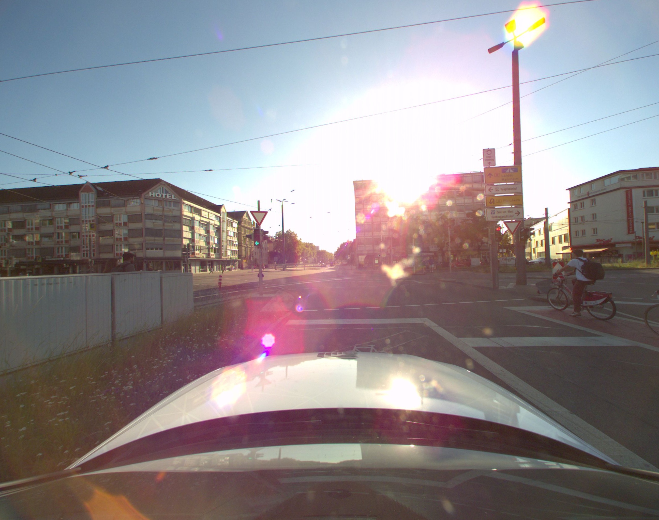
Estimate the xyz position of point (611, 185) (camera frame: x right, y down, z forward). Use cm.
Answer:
(5005, -1309, 4448)

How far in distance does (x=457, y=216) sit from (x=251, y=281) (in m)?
46.9

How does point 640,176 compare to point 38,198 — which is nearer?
point 640,176

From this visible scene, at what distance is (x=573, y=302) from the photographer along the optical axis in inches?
255

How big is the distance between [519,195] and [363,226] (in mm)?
42807

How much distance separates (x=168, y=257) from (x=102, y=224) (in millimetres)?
14616

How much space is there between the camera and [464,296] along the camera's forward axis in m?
10.1

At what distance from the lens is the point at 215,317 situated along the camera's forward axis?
5377mm

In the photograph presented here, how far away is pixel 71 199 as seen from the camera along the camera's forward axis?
5130cm

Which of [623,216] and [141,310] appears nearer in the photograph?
[141,310]

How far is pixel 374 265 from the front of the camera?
54701 mm

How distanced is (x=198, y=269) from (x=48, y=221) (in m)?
30.4

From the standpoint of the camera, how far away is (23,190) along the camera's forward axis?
2332 inches

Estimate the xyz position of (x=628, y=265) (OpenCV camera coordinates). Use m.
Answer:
(27.63, 0.62, 23.14)

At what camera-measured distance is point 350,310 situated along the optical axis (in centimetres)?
771

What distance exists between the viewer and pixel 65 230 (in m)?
51.2

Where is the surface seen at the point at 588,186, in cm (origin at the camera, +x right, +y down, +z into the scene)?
(5053, -1411, 4900)

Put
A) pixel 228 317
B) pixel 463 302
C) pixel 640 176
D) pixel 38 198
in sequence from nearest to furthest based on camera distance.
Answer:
pixel 228 317 < pixel 463 302 < pixel 640 176 < pixel 38 198

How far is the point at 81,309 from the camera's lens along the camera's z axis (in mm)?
3533

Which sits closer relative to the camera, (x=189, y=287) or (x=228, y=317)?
(x=228, y=317)

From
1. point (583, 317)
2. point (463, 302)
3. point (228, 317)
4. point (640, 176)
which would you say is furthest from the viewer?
point (640, 176)

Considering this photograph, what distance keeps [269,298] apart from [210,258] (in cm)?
6185

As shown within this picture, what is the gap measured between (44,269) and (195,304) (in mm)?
76888
